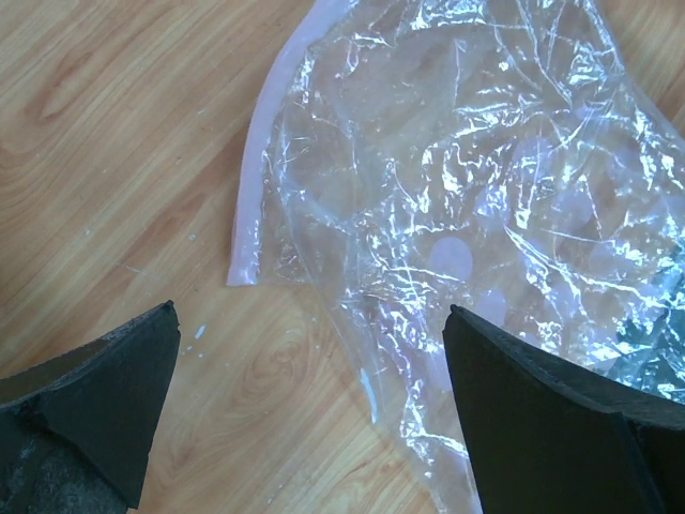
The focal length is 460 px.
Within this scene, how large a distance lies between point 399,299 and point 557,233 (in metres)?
0.12

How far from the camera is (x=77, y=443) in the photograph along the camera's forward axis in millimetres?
82

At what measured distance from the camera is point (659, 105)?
1.139ft

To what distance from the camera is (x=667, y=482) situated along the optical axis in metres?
0.06

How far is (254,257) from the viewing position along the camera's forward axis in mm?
269

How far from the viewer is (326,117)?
287 millimetres

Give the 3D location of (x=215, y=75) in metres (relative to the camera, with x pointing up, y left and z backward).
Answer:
(0.108, 0.076, -0.273)

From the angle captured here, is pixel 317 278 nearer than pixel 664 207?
Yes

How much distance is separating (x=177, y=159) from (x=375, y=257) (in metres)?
0.13

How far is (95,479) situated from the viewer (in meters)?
0.09

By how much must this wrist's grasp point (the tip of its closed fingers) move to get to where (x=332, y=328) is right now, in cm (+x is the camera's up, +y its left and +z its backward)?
(-2.4, -0.4, -12.8)

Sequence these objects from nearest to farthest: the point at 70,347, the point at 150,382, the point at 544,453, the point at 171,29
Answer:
1. the point at 544,453
2. the point at 150,382
3. the point at 70,347
4. the point at 171,29

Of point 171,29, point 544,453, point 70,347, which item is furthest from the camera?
point 171,29

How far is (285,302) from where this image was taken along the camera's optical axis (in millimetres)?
271

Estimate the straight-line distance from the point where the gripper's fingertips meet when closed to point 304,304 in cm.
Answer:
12.6

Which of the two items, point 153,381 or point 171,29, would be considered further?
point 171,29

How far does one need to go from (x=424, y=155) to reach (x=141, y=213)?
0.18m

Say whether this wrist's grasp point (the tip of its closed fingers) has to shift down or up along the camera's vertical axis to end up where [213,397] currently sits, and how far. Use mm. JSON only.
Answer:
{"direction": "down", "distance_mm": 61}

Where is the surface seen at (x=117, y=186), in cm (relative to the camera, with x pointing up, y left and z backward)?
(4.0, 12.8, -25.4)

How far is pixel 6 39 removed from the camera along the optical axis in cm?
24.6

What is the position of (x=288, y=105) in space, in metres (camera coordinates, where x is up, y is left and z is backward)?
(0.093, 0.033, -0.282)

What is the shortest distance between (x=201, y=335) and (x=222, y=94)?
0.468 ft

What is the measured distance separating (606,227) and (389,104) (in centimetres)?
17.3

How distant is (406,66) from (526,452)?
0.865 ft

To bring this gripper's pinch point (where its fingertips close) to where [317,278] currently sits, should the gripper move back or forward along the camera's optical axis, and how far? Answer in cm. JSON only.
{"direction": "forward", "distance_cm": 12.8}

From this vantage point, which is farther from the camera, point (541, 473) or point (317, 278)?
point (317, 278)

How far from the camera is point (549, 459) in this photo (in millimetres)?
86
